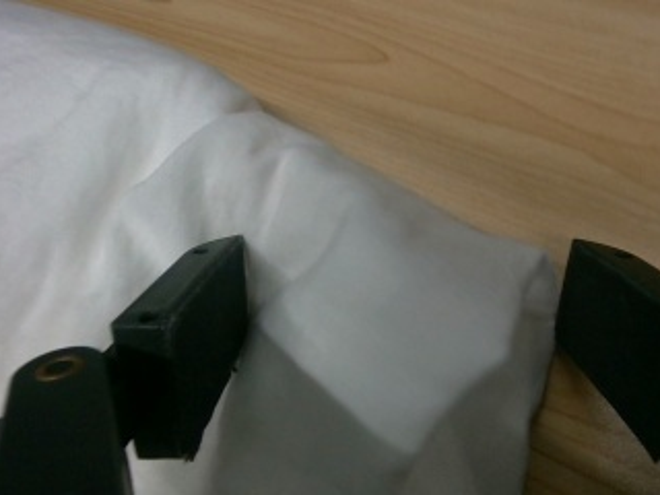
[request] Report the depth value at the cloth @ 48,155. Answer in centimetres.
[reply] 14.9 centimetres or so.
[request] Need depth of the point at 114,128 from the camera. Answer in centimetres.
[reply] 14.6 centimetres, roughly.
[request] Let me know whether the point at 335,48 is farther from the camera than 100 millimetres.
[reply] yes
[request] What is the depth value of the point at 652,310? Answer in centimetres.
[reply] The point at 652,310 sits about 6.5 centimetres away.
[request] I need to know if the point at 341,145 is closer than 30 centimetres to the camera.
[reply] yes
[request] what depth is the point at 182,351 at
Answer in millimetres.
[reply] 70 millimetres.
